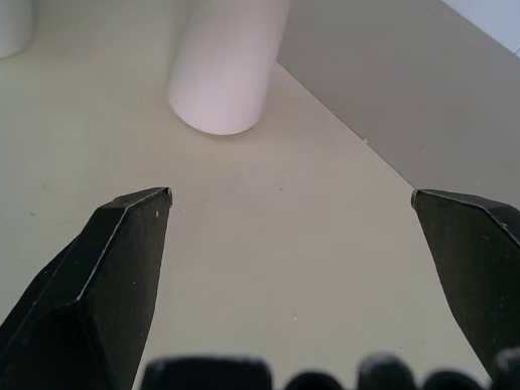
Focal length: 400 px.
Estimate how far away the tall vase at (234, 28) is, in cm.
28.5
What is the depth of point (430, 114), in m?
0.480
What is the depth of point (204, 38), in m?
0.278
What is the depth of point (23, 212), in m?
0.246
